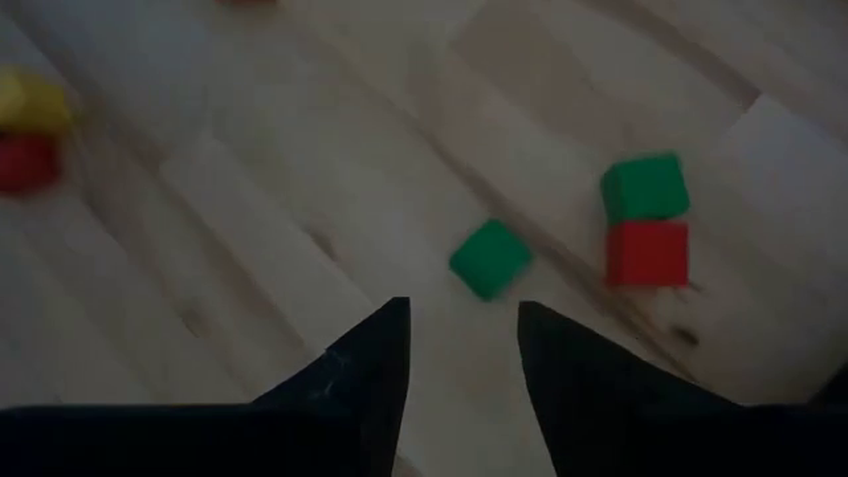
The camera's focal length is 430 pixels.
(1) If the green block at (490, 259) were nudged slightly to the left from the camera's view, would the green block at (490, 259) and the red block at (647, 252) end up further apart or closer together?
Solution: further apart
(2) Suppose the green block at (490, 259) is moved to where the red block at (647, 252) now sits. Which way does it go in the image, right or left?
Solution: right
